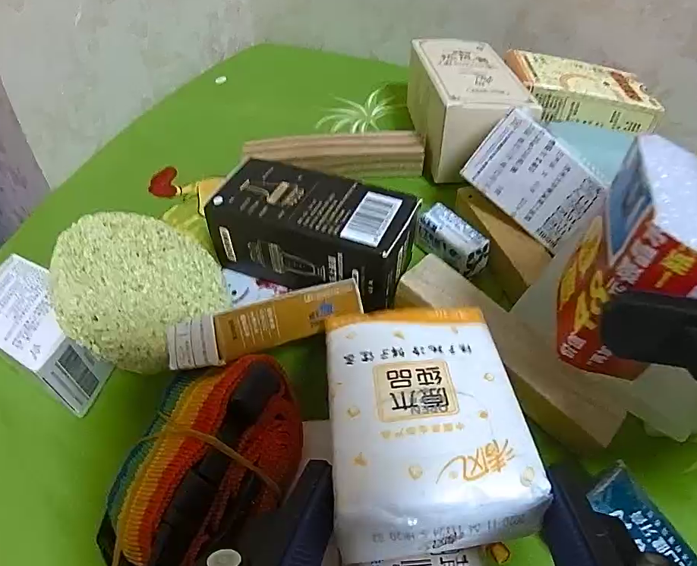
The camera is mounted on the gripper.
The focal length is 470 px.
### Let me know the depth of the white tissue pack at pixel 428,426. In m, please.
0.107 m

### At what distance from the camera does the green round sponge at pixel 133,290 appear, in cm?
16.6 cm

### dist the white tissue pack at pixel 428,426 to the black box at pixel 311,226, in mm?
102 mm

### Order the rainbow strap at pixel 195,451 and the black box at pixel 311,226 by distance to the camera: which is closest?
The rainbow strap

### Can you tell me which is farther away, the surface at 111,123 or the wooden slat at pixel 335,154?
The surface at 111,123

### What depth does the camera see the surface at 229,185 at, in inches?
8.0 in

